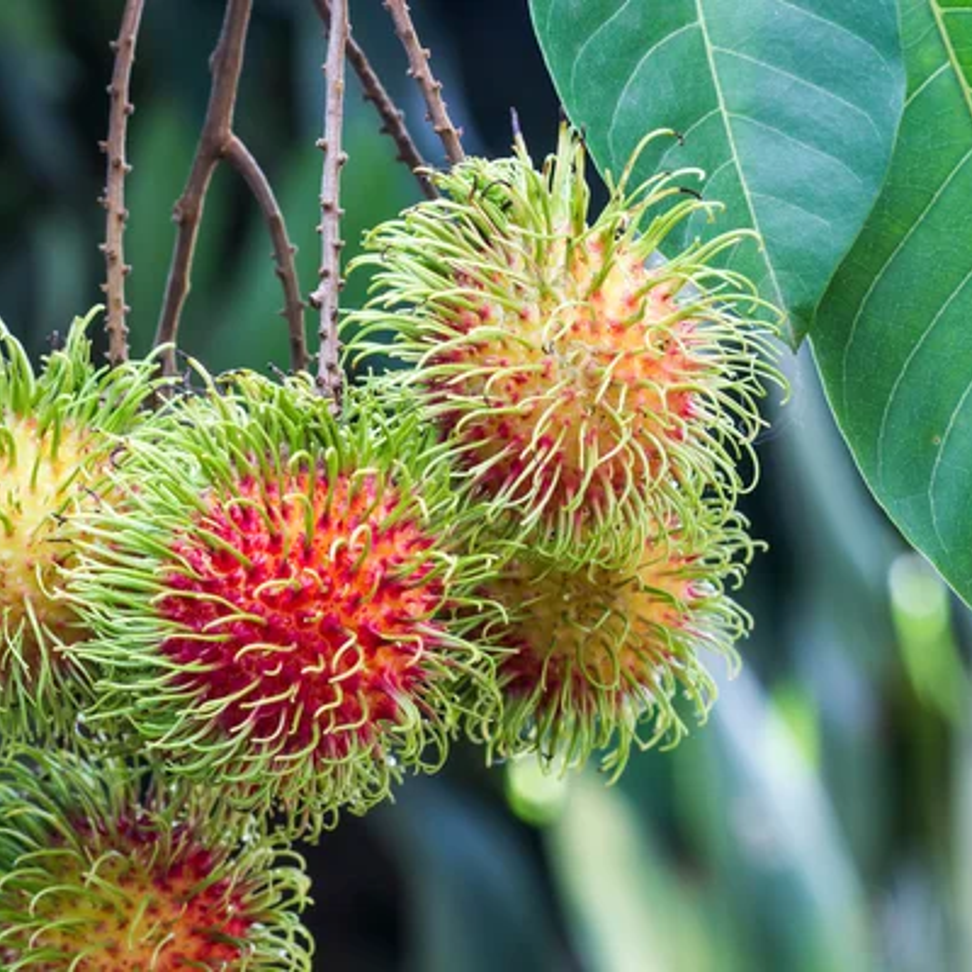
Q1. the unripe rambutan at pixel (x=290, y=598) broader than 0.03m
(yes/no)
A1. yes

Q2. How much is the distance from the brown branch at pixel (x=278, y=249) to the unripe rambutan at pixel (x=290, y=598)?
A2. 0.075m

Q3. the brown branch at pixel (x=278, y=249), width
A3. 0.003m

